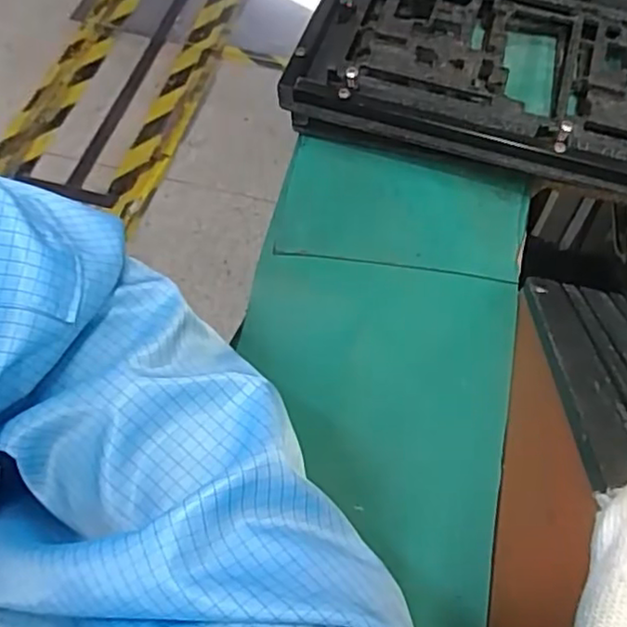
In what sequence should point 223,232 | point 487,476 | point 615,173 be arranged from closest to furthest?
point 487,476 < point 615,173 < point 223,232

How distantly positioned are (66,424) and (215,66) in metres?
1.412

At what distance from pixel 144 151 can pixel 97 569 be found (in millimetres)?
1321

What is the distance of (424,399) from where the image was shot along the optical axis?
1.049 feet

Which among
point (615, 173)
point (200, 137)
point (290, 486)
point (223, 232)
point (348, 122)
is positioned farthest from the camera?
point (200, 137)

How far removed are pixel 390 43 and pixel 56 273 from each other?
276mm

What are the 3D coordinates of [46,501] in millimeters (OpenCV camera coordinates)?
(-109, 79, 269)

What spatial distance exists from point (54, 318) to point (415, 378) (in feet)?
0.571

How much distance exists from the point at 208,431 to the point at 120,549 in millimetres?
54

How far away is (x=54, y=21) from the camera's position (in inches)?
65.52

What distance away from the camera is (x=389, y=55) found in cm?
41.1

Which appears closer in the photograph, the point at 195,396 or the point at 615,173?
the point at 195,396

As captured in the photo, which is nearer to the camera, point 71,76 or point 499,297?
point 499,297

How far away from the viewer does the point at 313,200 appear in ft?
1.257

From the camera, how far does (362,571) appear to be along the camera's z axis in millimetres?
229

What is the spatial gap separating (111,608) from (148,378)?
0.081 meters

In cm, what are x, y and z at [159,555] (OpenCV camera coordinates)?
(-4.9, 7.9, 20.5)

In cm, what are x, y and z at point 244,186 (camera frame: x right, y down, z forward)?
(-13.6, -26.2, 135.0)

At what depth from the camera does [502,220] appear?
0.374 meters

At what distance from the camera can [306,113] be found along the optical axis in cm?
38.8

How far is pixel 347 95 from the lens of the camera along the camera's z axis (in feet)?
1.237

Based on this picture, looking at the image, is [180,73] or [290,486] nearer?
[290,486]

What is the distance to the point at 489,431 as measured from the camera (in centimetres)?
31.0
